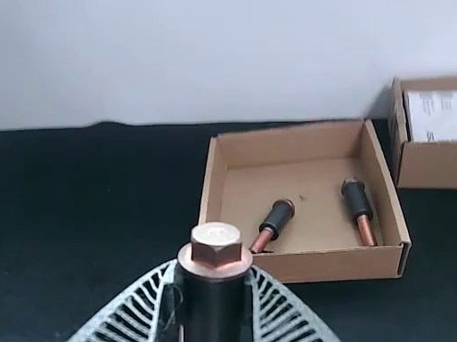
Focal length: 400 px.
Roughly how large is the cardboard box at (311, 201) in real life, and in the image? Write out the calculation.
Physical span ~ 15.3 cm
Opposite edges: (201, 207), (396, 197)
Span in pixels = sqrt((396 - 201)**2 + (207 - 197)**2) = 195 px
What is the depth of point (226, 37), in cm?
42.4
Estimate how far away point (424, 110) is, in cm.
38.5
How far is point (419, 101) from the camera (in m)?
0.396
